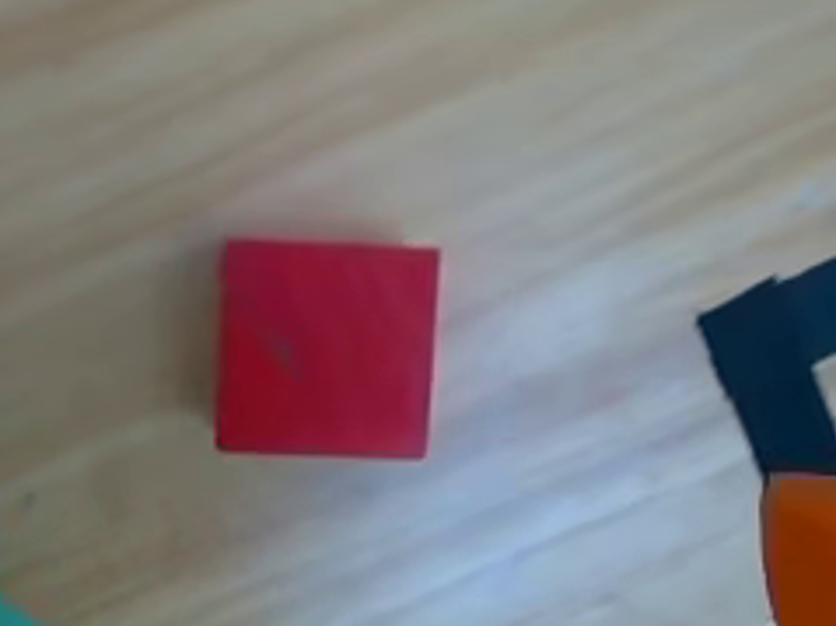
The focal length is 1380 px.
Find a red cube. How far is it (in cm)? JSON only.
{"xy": [327, 319], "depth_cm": 26.8}
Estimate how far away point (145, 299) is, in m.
0.293
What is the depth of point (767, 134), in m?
0.294
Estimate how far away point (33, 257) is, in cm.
29.0
